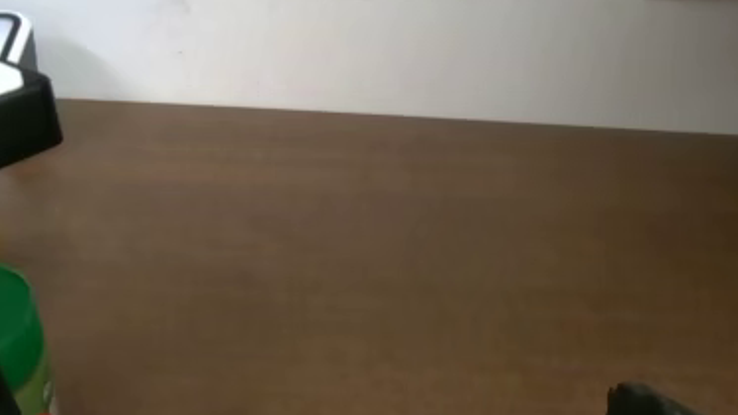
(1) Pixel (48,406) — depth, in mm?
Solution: I'd say 240 millimetres.
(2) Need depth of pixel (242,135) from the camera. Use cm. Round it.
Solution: Looks like 57 centimetres.
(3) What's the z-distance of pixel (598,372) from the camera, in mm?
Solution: Around 368 millimetres.
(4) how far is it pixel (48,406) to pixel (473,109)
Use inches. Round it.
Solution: Roughly 19 inches in a straight line.
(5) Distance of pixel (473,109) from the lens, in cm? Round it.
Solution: Looks like 64 centimetres.
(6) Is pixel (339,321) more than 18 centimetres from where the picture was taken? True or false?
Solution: True.
